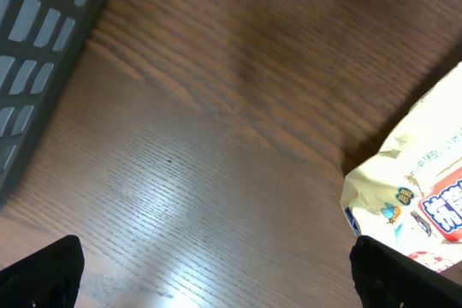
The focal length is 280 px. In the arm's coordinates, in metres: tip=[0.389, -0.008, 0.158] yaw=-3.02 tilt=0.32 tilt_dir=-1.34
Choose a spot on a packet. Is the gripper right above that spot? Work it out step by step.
Packet: pixel (412, 201)
Spot straight below the gripper: (219, 166)
Gap right in the picture ≈ 0.157 m
Gap up in the picture ≈ -0.020 m
Picture right, in the arm's axes = (cos(yaw), sin(yaw)) = (cos(-3.02), sin(-3.02)) = (-0.993, -0.121)
Picture up, in the arm's axes = (-sin(yaw), cos(yaw)) = (0.121, -0.993)
Move = gap right × picture right + gap up × picture up = 0.157 × (-0.993, -0.121) + (-0.020) × (0.121, -0.993) = (-0.158, 0.001) m
New position = tip + move = (0.389, -0.008) + (-0.158, 0.001) = (0.231, -0.007) m
Distance to move = √((-0.158)² + 0.001²) = 0.158 m
Lined up (within 0.02 m)? 0.158 ≥ 0.02, so no
